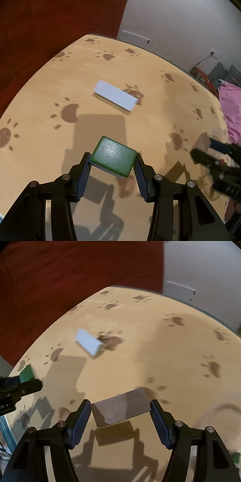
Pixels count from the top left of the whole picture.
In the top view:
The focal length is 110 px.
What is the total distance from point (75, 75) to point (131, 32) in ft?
4.985

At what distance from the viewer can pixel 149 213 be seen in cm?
15.5

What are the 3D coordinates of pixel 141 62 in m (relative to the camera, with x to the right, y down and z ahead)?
(0.073, -0.198, 0.354)

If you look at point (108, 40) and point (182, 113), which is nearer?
point (182, 113)

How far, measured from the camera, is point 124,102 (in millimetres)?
229

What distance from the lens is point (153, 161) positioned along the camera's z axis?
0.206m

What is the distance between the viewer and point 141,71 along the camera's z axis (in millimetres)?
329

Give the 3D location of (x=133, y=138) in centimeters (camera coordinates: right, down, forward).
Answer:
(2.6, 3.5, 21.6)

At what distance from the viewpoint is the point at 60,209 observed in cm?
3.9

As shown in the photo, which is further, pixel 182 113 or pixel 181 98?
pixel 181 98

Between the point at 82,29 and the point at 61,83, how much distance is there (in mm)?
340

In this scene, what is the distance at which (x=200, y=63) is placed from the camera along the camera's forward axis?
1.266 m

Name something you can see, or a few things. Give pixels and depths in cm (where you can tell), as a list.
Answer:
- metal ring (132, 88)
- table (37, 111): 18.5 cm
- slab (203, 141): 15.8 cm
- white block (116, 96): 22.9 cm
- green tile (113, 155): 9.9 cm

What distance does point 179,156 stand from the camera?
0.745ft

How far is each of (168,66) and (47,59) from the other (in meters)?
0.445

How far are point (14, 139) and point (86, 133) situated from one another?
0.148 metres

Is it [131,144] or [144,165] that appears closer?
[144,165]

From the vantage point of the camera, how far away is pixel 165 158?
0.706 ft
